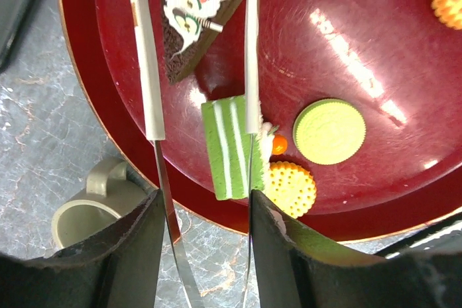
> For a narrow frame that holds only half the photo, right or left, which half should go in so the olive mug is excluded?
right
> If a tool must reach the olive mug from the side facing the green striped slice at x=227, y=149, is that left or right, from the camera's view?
right
